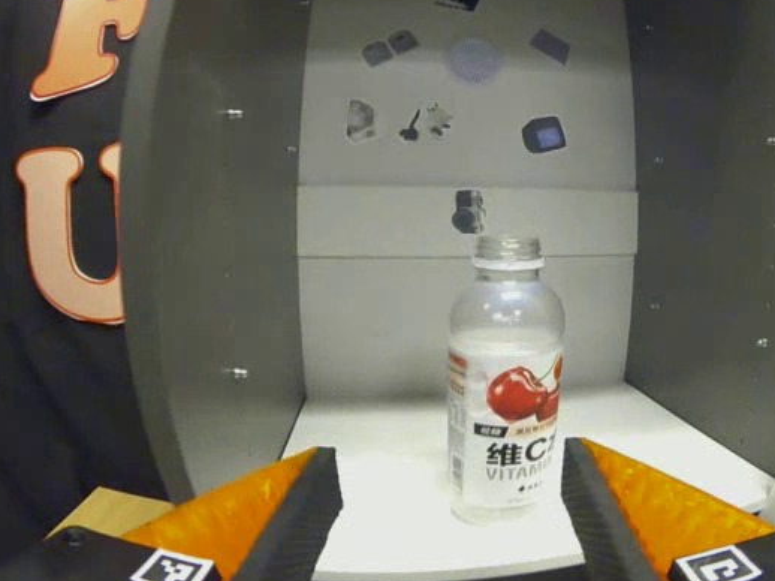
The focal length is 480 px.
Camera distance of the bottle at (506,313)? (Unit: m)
0.237 m
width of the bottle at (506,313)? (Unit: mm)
58 mm
